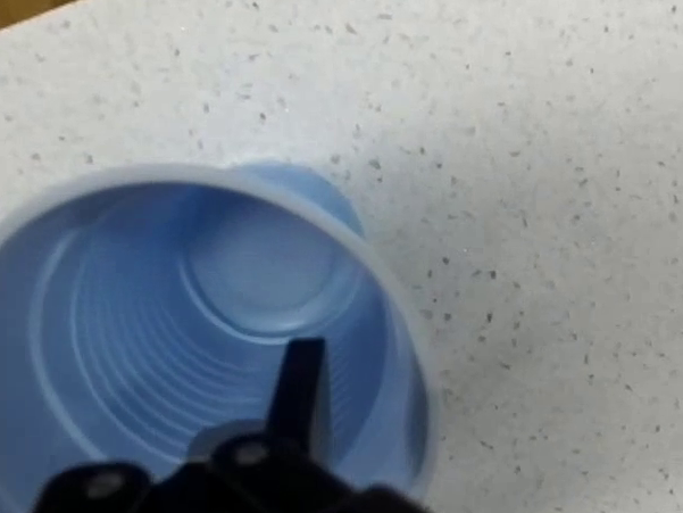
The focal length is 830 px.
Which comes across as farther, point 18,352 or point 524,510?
point 524,510

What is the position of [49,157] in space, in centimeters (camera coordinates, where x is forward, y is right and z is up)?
(26.1, -8.9, 3.0)

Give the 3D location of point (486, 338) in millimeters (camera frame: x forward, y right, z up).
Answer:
(272, 48, -27)

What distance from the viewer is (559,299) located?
0.27 m

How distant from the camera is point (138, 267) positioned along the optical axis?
23.0 cm

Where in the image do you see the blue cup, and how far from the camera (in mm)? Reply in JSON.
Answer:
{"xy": [116, 316], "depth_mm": 217}

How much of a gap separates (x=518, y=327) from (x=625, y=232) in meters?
0.05

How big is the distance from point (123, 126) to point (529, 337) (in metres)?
0.14

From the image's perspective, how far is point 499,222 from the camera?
0.856 feet

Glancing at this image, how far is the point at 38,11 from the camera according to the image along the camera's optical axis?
42.76 inches

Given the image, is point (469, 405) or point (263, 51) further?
point (469, 405)

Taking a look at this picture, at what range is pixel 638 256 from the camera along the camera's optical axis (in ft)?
0.86

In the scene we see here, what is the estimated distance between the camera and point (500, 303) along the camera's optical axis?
26.8 centimetres

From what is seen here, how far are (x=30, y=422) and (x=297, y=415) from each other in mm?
77

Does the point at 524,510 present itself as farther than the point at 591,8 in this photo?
Yes

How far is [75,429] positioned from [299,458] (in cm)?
9.6

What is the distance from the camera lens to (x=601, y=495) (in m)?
0.29

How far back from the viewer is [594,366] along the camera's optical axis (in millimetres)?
273
